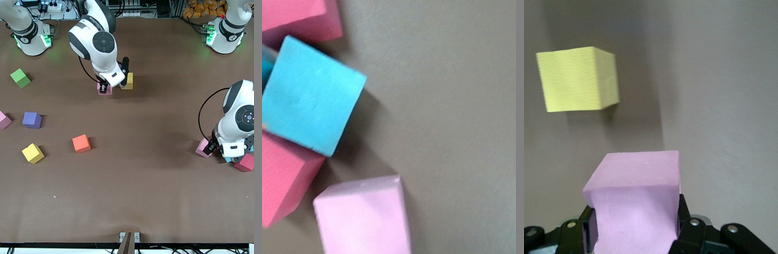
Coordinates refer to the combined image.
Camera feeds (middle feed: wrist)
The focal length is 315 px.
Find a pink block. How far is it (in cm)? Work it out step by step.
Pixel: (365, 225)
Edge pixels: (320, 233), (407, 220)
Size in the image = sqrt((407 - 320)**2 + (233 - 220)**2) = 88 px
Real size ~ 6.3 cm
Distance from the camera = focal length * real size / size in the image = 315 * 6.3 / 88 = 22.6 cm
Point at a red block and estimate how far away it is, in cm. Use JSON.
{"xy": [262, 174], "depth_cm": 23.0}
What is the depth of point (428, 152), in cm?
26.9
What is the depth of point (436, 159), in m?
0.269
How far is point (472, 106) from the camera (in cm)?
25.8
